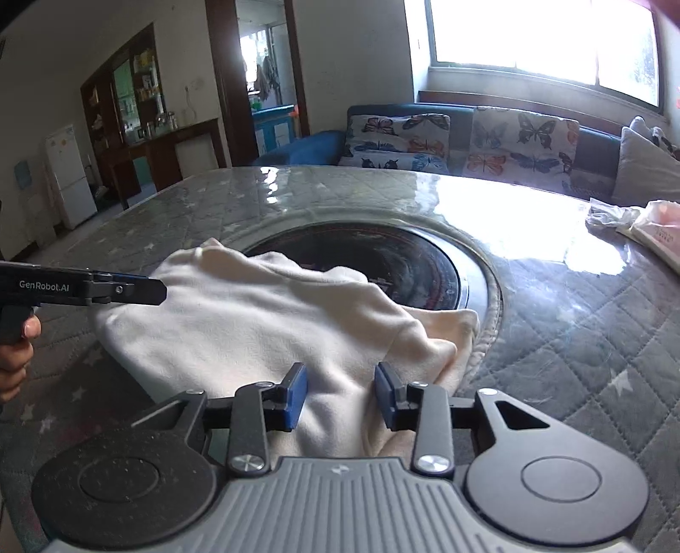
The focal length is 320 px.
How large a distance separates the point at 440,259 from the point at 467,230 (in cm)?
7.1

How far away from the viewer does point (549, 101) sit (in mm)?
1614

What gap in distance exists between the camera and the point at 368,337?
18.9cm

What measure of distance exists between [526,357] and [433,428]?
0.15m

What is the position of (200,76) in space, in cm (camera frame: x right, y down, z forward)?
(-123.8, -193.0, 210.6)

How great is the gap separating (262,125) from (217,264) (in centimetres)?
329.1

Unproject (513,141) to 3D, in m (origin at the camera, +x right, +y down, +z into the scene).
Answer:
(0.903, -0.796, 1.327)

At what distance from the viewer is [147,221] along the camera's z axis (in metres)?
0.49

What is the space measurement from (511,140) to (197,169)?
268.5 cm

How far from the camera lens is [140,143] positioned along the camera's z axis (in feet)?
6.62

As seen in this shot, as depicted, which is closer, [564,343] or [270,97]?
[564,343]

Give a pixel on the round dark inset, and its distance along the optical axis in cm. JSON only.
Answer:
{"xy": [404, 264], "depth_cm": 28.9}

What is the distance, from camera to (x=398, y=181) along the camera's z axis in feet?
1.57

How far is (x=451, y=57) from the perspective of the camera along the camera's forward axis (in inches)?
74.67

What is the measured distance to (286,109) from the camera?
3184mm

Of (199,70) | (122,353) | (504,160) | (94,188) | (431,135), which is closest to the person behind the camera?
(122,353)

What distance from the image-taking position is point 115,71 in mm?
2568

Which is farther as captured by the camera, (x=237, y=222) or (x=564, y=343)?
(x=237, y=222)
